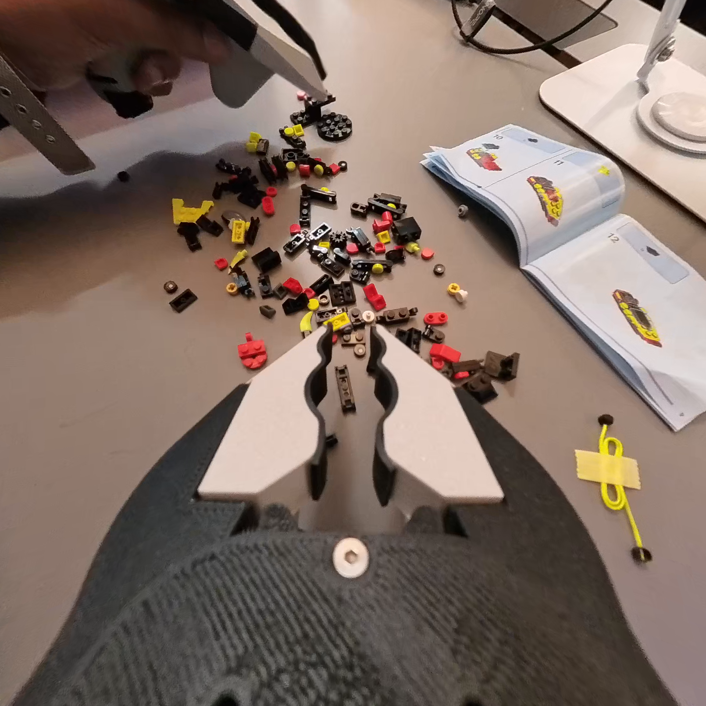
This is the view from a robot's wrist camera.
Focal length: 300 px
The point at (x=25, y=86) appears at a camera distance of 6.5 inches.
Of the pair the point at (x=422, y=591) and the point at (x=28, y=520), the one farther out is the point at (x=28, y=520).
Between the point at (x=160, y=47) and the point at (x=348, y=579), the nearer to the camera turns out to be the point at (x=348, y=579).
The range from the camera to the point at (x=653, y=542) is 6.1 inches.
The point at (x=361, y=524) sits 6.2 inches from the camera.
